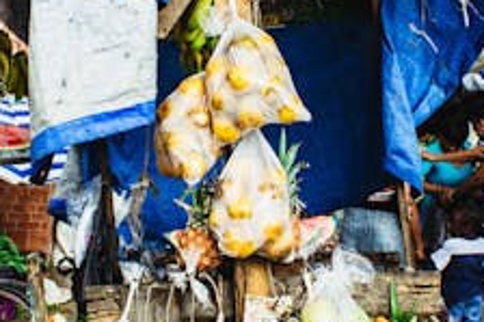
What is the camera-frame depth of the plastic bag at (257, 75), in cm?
316.6
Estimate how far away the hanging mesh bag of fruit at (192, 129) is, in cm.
327.0
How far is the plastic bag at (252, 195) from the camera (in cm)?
313.3
